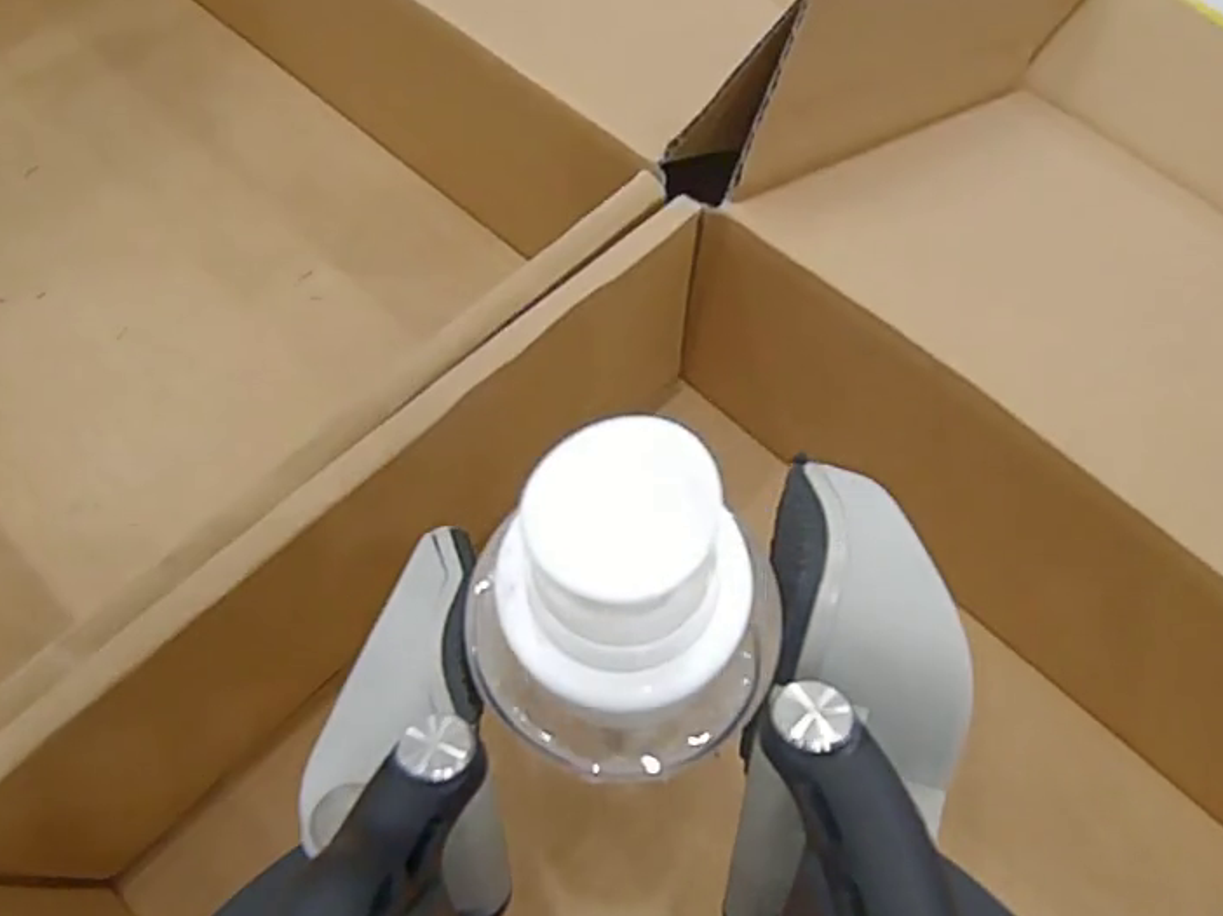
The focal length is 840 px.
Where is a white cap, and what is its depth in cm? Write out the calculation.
Position in the image: (622, 565)
Opposite edges: (566, 438), (669, 705)
Size in the image = √((669 - 566)² + (705 - 438)²) = 286 px
Physical size ≈ 3.1 cm
Distance from the camera = focal length × physical size / size in the image = 840 × 3.1 / 286 = 9.1 cm
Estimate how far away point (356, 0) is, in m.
0.24
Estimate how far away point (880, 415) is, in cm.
20.3
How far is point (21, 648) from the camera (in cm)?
21.4
